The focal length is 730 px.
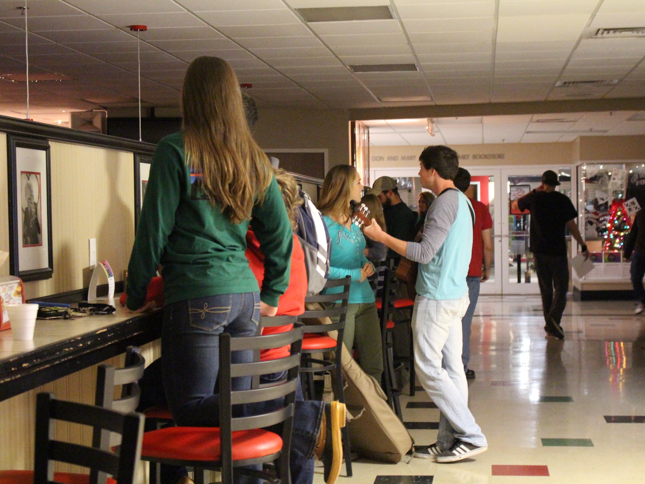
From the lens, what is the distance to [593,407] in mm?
4871

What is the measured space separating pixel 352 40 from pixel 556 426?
3.43 m

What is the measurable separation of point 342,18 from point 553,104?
194 inches

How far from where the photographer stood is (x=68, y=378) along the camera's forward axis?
2449 millimetres

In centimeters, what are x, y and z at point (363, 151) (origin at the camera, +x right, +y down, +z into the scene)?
(61, -137, 1104)

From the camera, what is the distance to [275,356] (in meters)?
2.45

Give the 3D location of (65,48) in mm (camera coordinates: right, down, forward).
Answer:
(-2249, -1692, 6449)

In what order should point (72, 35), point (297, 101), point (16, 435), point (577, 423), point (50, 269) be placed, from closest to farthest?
point (16, 435), point (50, 269), point (577, 423), point (72, 35), point (297, 101)

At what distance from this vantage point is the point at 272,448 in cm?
201

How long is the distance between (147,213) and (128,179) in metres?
1.14

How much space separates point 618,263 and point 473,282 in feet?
24.7

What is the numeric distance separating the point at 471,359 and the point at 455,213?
3.42m

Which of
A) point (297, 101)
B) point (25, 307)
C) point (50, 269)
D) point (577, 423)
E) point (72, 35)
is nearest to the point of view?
point (25, 307)

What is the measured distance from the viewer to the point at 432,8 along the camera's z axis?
512cm

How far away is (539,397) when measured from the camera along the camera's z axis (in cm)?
521

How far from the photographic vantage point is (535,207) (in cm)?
777

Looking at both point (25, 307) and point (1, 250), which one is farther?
point (1, 250)

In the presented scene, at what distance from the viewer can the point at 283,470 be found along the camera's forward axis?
2049 millimetres

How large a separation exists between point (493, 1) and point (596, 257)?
8.24 m

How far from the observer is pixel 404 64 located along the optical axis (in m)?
7.08

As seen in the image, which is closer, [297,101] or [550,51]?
[550,51]

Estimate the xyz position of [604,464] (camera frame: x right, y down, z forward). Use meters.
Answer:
(1.45, 1.14, 3.74)

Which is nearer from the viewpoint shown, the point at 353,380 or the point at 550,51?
the point at 353,380
